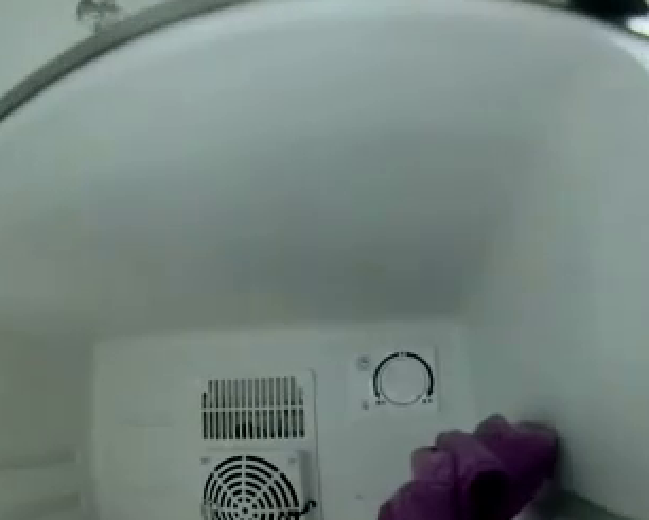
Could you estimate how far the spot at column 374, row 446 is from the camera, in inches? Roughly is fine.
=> The camera is 8 inches from the spot at column 374, row 446.
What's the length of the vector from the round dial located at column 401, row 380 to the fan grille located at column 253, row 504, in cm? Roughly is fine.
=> Around 15 centimeters.
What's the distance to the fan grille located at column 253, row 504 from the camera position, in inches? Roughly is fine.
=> 8 inches.
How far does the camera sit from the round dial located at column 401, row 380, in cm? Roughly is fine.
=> 22 centimeters or so.
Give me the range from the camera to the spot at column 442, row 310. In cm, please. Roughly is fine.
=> Roughly 22 centimeters.
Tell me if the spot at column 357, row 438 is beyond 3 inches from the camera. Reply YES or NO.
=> YES
